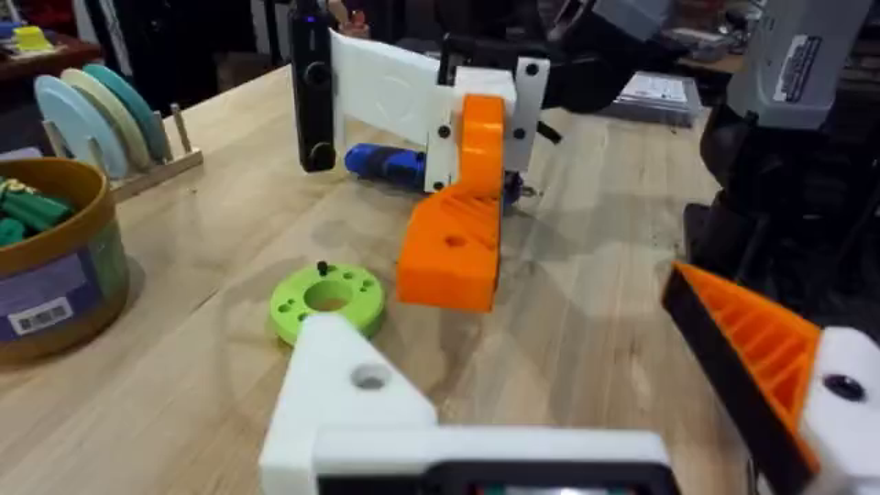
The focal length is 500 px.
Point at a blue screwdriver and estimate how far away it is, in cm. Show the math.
Location: (387, 164)
Edges: (383, 181), (388, 145)
Apparent size = sqrt((388 - 383)^2 + (181 - 145)^2) = 36 px
Physical size ≈ 4.1 cm
Distance = focal length * physical size / apparent size = 500 * 4.1 / 36 = 56.9 cm
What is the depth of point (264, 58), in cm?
227.0
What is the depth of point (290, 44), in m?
0.360
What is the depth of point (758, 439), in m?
0.142
